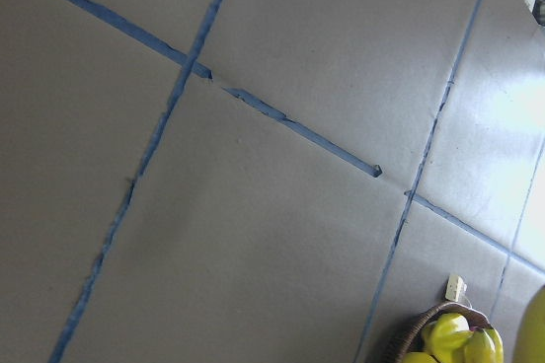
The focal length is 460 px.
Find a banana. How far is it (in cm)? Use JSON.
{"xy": [480, 354], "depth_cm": 62.8}
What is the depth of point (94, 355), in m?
0.37
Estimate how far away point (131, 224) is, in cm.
37.5
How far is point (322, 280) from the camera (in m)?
0.54
